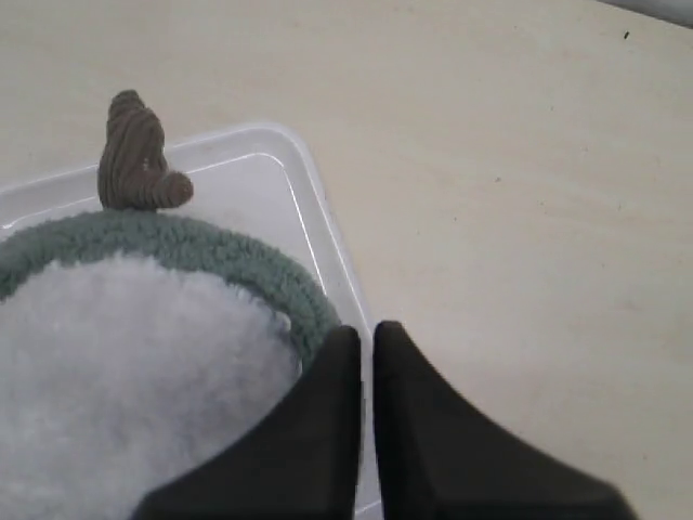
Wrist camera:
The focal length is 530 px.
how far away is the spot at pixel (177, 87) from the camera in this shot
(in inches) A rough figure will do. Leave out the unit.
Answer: 13
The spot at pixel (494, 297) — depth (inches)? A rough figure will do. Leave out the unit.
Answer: 14
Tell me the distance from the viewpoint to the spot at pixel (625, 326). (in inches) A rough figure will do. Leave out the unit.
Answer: 15
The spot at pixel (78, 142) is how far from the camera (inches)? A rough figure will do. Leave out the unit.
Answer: 12
